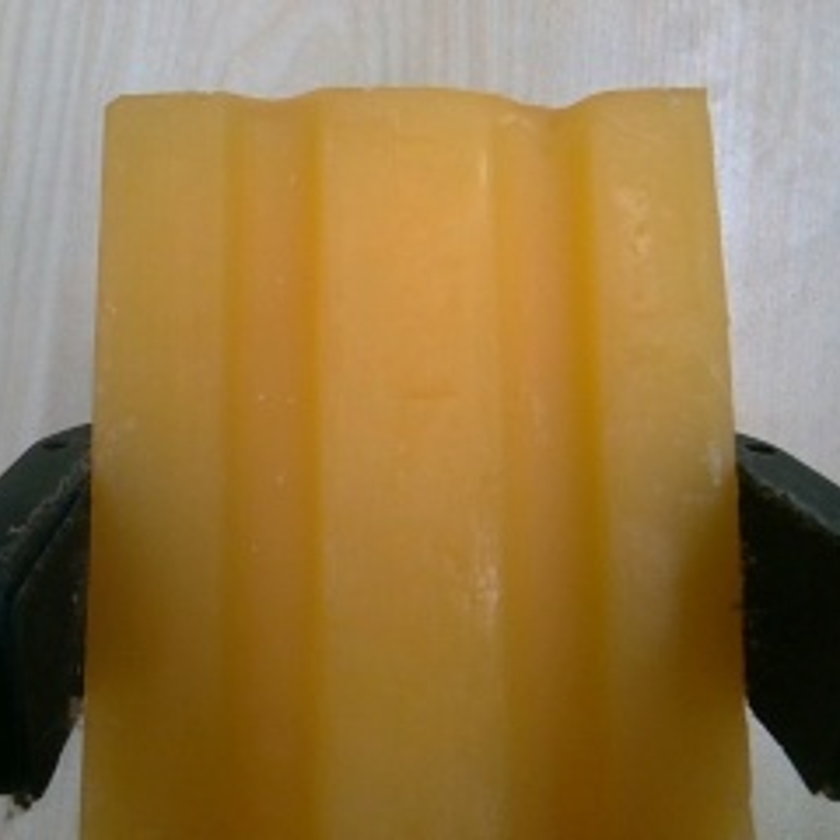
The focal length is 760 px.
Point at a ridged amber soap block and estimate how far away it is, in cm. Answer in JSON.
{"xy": [414, 631], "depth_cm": 7.4}
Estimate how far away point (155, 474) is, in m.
0.078
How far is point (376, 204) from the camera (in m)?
0.079
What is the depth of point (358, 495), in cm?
7.6
